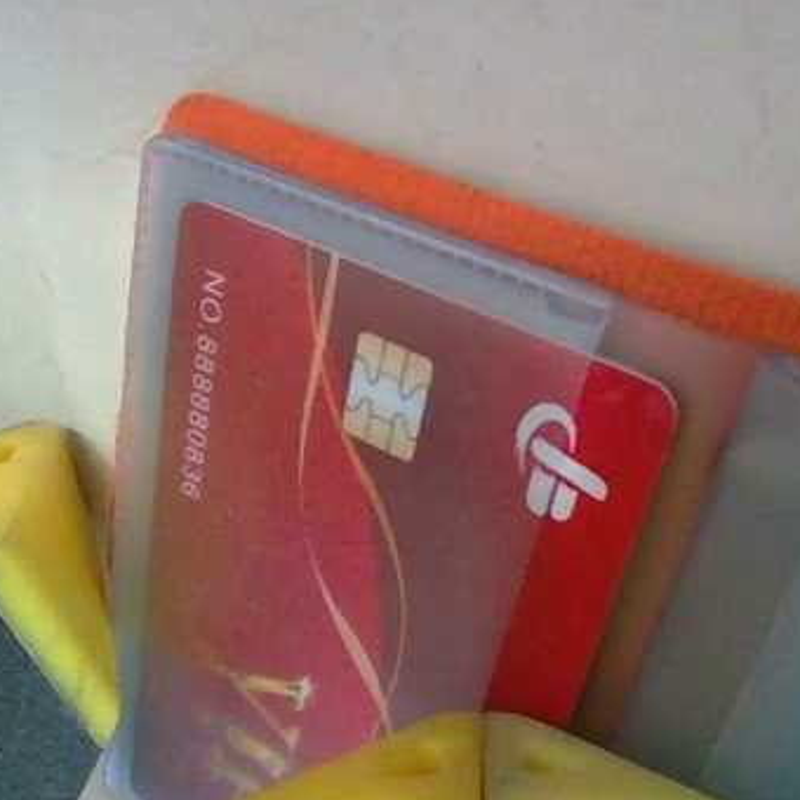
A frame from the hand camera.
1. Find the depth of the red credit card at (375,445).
95 mm.
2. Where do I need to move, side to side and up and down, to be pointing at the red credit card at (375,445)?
11 mm to the left / 28 mm up.
